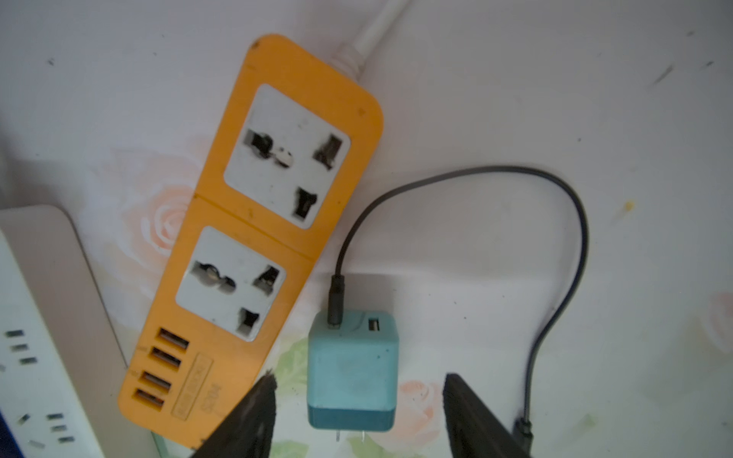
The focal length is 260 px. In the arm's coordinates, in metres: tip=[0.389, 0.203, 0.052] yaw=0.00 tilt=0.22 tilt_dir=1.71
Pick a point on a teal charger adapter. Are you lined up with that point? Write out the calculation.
Teal charger adapter: at (352, 372)
Spot straight below the gripper: (362, 359)
Offset right in the picture ≈ -0.004 m
Offset up in the picture ≈ -0.006 m
Picture right, in the arm's axes = (cos(yaw), sin(yaw)) = (cos(0.00), sin(0.00)) = (1.000, 0.000)
Picture up, in the arm's axes = (-sin(yaw), cos(yaw)) = (0.000, 1.000)
Move = offset right × picture right + offset up × picture up = -0.004 × (1.000, 0.000) + (-0.006) × (0.000, 1.000) = (-0.004, -0.006) m
New position = tip + move = (0.389, 0.203) + (-0.004, -0.006) = (0.385, 0.197) m
Distance to move = √((-0.004)² + (-0.006)²) = 0.007 m
Lined up (within 0.02 m)? 0.007 < 0.02, so yes
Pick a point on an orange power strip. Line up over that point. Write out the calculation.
Orange power strip: at (253, 221)
Spot straight below the gripper: (362, 359)
Offset right in the picture ≈ -0.041 m
Offset up in the picture ≈ 0.055 m
Picture right, in the arm's axes = (cos(yaw), sin(yaw)) = (cos(0.00), sin(0.00)) = (1.000, 0.000)
Picture up, in the arm's axes = (-sin(yaw), cos(yaw)) = (0.000, 1.000)
Move = offset right × picture right + offset up × picture up = -0.041 × (1.000, 0.000) + 0.055 × (0.000, 1.000) = (-0.041, 0.055) m
New position = tip + move = (0.389, 0.203) + (-0.041, 0.055) = (0.348, 0.258) m
Distance to move = √((-0.041)² + 0.055²) = 0.069 m
Lined up already (within 0.02 m)? 0.069 ≥ 0.02, so no
